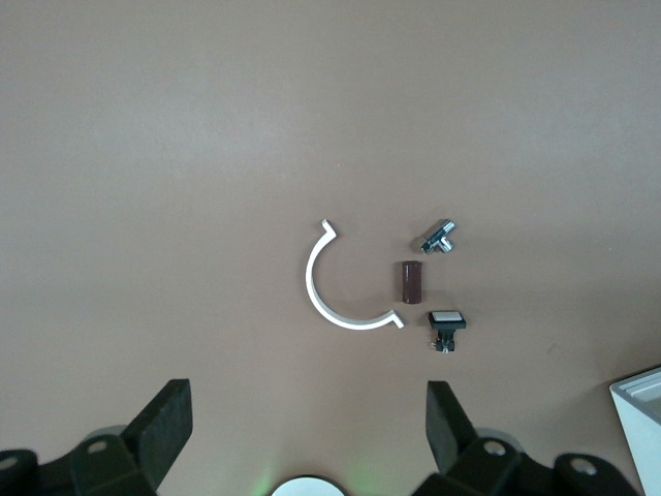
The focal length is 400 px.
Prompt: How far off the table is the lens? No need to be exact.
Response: roughly 60 cm

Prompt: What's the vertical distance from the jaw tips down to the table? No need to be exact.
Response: roughly 45 cm

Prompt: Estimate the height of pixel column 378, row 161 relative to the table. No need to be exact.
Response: roughly 0 cm

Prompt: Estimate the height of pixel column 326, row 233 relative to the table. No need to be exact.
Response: roughly 2 cm

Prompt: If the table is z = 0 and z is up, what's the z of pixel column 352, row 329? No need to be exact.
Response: roughly 2 cm

